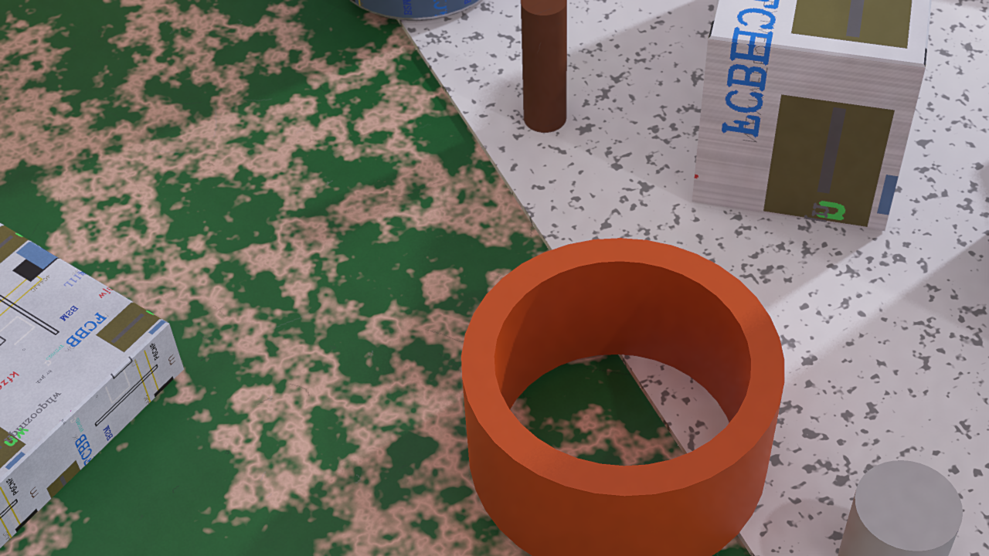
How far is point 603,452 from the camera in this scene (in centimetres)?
47.8

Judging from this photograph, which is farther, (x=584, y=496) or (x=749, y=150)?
(x=749, y=150)

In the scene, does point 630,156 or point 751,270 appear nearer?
point 751,270

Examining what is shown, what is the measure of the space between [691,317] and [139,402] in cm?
18.4

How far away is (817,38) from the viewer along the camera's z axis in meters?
0.48

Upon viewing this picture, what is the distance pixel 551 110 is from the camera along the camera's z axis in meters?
0.56

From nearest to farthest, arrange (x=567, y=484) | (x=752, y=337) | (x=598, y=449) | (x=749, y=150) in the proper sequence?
1. (x=567, y=484)
2. (x=752, y=337)
3. (x=598, y=449)
4. (x=749, y=150)

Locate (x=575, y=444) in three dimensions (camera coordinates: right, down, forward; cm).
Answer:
(2.6, 5.4, 48.1)

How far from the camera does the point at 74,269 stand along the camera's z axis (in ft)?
1.65

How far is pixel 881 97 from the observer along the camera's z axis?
0.49m

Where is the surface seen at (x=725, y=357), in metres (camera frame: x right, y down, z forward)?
(0.073, 0.025, 0.466)

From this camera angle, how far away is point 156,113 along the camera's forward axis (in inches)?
23.22

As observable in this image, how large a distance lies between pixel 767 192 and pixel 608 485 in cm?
16.3

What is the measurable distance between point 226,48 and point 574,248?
0.712ft

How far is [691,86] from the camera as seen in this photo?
1.920ft

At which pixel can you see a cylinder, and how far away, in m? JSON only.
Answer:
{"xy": [544, 63], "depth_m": 0.544}

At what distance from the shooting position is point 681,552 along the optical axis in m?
0.44

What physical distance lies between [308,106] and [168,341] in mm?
138
